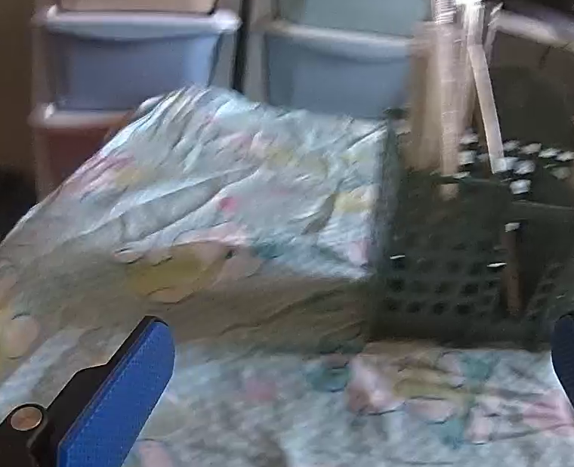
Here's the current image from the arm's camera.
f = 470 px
The camera sees pixel (235, 4) at a depth of 71.3 cm.
Along the camera's viewing axis, pixel (154, 44) is 65.3 cm out.
Of pixel (42, 76) and pixel (170, 124), the camera is closer to pixel (170, 124).
The distance between the camera and pixel (475, 86) comes out to 24.6 cm.
Checking pixel (547, 316) against pixel (101, 215), the farther from the camera turns out to be pixel (101, 215).
The Euclidean distance from pixel (170, 124) to pixel (42, 76) measures 32.3 cm.
